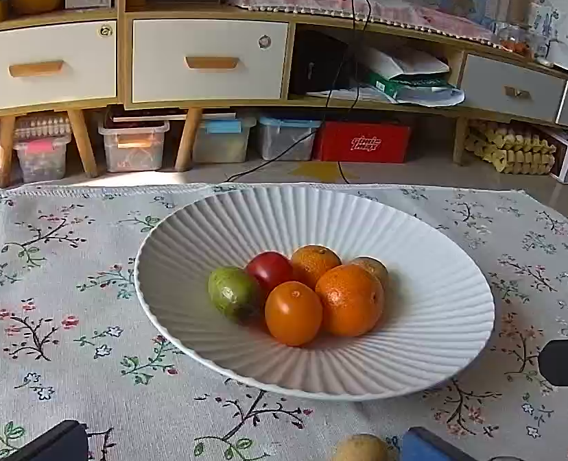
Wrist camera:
- farther from viewpoint point column 374, row 50 vs point column 88, row 351: point column 374, row 50
- farther from viewpoint point column 379, row 104 vs point column 93, row 79: point column 379, row 104
- farther from viewpoint point column 413, row 252 vs point column 210, row 9: point column 210, row 9
- depth at point column 253, row 85: 118 centimetres
